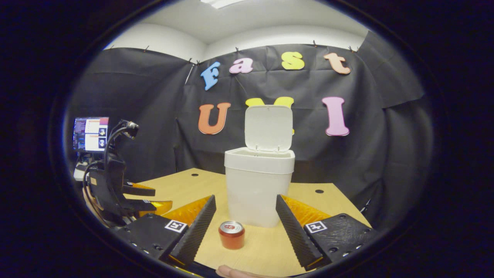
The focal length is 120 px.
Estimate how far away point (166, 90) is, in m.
0.93
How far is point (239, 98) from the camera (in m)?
0.91
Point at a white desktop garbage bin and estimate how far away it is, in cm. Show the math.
Pixel: (259, 163)
Edges: (224, 163), (293, 167)
Span in pixels = √((293 - 224)² + (167 - 163)²) = 69 px
Physical span ≈ 17.8 cm
Depth = focal length × physical span / span in pixels = 120 × 17.8 / 69 = 31.0 cm
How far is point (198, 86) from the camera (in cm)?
107.9
